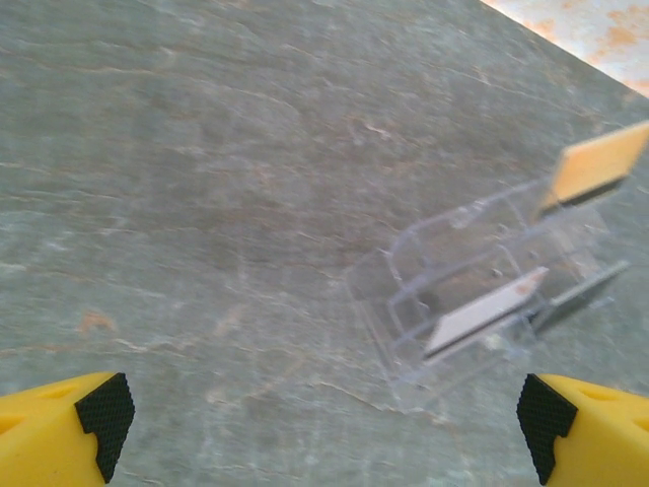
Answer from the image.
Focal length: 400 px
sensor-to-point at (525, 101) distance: 38.9cm
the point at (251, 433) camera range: 23.3cm
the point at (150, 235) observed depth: 25.1cm
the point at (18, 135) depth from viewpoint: 24.6cm
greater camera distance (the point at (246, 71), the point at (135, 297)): the point at (246, 71)
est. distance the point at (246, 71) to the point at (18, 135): 15.9cm
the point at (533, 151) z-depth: 37.0cm
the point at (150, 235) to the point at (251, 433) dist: 13.6cm
